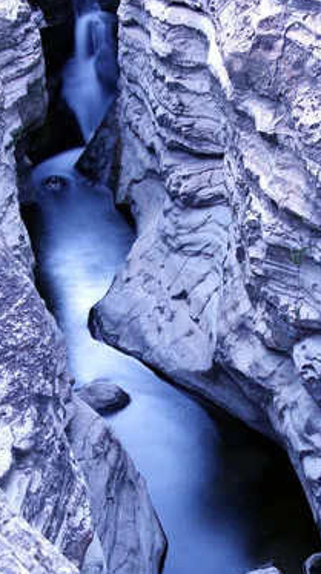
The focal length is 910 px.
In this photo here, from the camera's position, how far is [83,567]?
4.41 m

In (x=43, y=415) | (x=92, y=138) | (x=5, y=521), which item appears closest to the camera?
(x=5, y=521)

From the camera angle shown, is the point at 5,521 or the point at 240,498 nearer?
the point at 5,521

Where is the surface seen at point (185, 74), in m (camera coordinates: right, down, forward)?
(0.24, -2.06, 8.97)

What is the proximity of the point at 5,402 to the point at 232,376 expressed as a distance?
3644mm

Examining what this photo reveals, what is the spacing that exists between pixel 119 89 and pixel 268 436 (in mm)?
6493

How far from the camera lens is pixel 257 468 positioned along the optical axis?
297 inches

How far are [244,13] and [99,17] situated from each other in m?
7.79

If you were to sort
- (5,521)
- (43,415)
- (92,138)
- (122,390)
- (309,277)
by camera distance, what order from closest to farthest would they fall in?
(5,521) → (43,415) → (309,277) → (122,390) → (92,138)

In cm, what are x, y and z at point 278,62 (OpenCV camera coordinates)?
(82, -155, 640)

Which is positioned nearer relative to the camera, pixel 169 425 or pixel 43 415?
pixel 43 415

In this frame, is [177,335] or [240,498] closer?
[240,498]

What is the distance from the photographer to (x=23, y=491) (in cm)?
401

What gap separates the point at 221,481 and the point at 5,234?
2.69 metres

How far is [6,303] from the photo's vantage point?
4797mm

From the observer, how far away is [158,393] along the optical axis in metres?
8.61

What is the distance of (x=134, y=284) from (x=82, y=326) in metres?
0.73

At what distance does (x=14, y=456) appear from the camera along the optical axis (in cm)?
415

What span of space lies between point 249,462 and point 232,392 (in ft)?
2.22

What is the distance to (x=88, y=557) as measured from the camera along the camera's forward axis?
14.9ft

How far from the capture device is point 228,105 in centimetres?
756

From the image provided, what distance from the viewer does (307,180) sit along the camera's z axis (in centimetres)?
599

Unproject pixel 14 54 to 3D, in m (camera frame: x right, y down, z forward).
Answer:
(-1.61, -2.56, 10.18)
